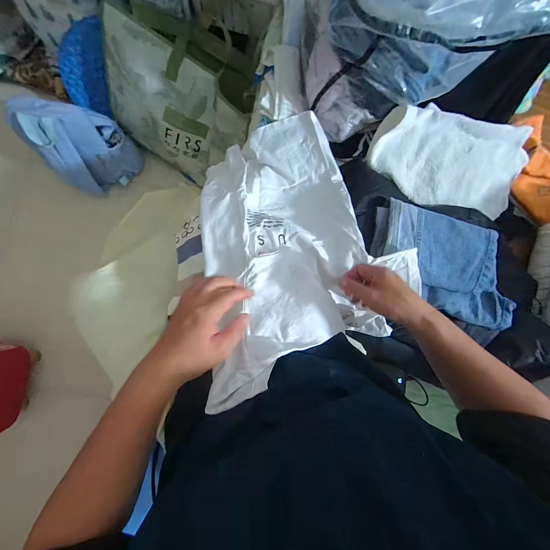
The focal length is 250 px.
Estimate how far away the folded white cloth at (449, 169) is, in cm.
51.6
